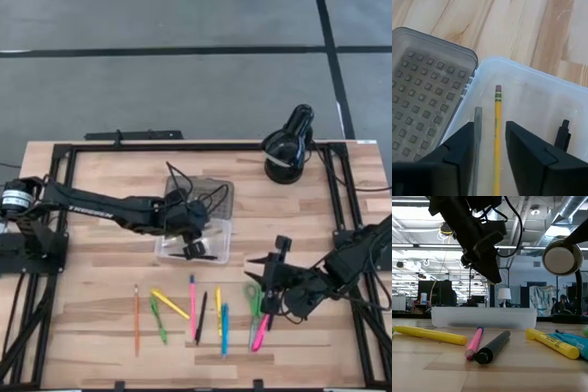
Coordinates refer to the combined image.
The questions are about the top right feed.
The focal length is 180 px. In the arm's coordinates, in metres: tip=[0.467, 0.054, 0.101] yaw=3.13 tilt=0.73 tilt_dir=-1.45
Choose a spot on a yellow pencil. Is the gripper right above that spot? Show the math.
Yellow pencil: at (497, 135)
Where the gripper would land: (494, 147)
Gap right in the picture ~ 0.005 m
Gap up in the picture ~ 0.013 m
Picture right, in the arm's axes = (cos(yaw), sin(yaw)) = (cos(3.13), sin(3.13)) = (-1.000, 0.012)
Picture up, in the arm's axes = (-sin(yaw), cos(yaw)) = (-0.012, -1.000)
Move = gap right * picture right + gap up * picture up = 0.005 * (-1.000, 0.012) + 0.013 * (-0.012, -1.000) = (-0.005, -0.013) m
Target = tip + move = (0.467, 0.054) + (-0.005, -0.013) = (0.462, 0.041) m
Distance to move = sqrt((-0.005)**2 + (-0.013)**2) = 0.014 m
Lined up (within 0.02 m)? 0.014 < 0.02, so yes
